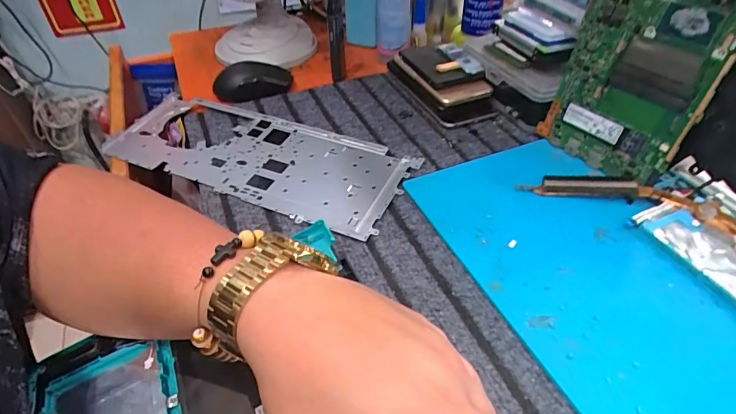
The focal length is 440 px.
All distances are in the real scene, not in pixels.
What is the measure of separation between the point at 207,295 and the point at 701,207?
1.330ft

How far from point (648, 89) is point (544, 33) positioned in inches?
5.30

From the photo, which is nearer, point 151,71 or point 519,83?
point 519,83

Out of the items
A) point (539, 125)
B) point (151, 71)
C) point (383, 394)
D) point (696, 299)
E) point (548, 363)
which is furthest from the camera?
point (151, 71)

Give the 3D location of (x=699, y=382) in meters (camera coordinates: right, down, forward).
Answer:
(0.211, 0.112, 0.278)

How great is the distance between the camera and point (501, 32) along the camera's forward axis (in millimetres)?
547

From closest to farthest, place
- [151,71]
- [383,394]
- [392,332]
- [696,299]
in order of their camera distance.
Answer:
[383,394] → [392,332] → [696,299] → [151,71]

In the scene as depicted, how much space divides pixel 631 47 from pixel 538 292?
0.25m

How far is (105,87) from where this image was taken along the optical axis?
4.408ft

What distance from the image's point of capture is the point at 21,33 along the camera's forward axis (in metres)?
1.25

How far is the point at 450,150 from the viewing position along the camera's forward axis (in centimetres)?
47.6

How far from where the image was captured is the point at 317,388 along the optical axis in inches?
7.33

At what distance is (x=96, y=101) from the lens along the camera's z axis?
1322 mm

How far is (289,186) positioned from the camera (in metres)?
0.44

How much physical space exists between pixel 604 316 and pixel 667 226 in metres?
0.12

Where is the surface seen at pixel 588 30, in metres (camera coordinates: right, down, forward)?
(0.217, -0.174, 0.430)

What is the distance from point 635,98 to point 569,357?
25.6cm

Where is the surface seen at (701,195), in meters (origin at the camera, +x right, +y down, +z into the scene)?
(0.295, -0.010, 0.386)

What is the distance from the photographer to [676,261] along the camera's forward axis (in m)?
0.35

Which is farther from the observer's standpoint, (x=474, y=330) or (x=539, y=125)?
(x=539, y=125)

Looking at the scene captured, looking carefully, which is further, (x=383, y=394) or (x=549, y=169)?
(x=549, y=169)

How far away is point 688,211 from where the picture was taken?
0.38m

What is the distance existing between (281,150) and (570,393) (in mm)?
353
